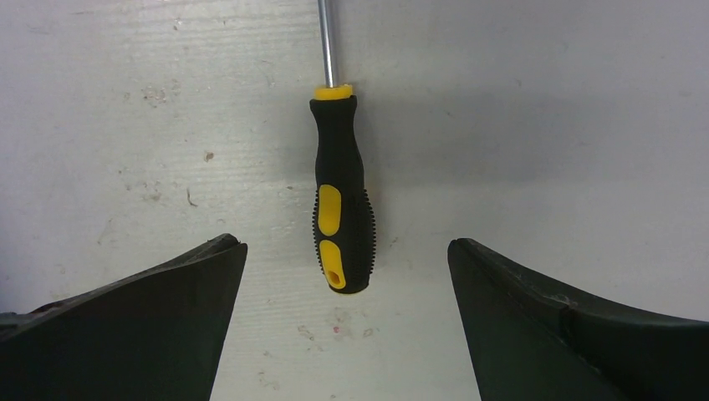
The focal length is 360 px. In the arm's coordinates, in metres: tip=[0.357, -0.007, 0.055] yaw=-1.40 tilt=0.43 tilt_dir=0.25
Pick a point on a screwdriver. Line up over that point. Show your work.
Screwdriver: pixel (343, 216)
Where the gripper would land: (346, 223)
Gap right in the image ≈ -0.001 m
Gap up in the image ≈ 0.003 m
Image right, in the arm's axes = (cos(yaw), sin(yaw)) = (cos(-1.40), sin(-1.40)) = (0.170, -0.985)
Image up, in the arm's axes = (-sin(yaw), cos(yaw)) = (0.985, 0.170)
Move = gap right × image right + gap up × image up = -0.001 × (0.170, -0.985) + 0.003 × (0.985, 0.170) = (0.003, 0.001) m
Target = tip + move = (0.357, -0.007) + (0.003, 0.001) = (0.360, -0.006) m
Distance to move = √(0.003² + 0.001²) = 0.003 m
Already lined up (within 0.02 m)? 0.003 < 0.02, so yes
